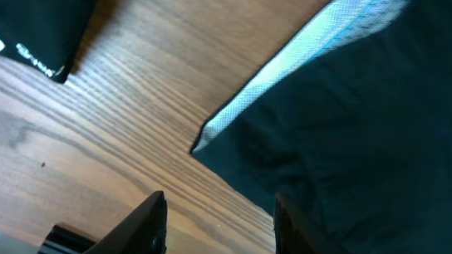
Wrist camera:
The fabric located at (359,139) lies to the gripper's right.
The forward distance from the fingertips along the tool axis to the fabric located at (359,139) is 13 centimeters.
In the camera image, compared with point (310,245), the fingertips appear higher.
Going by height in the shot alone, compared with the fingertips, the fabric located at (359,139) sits higher.
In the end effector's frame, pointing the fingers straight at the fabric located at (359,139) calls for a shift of 12 centimeters to the right and 6 centimeters down.
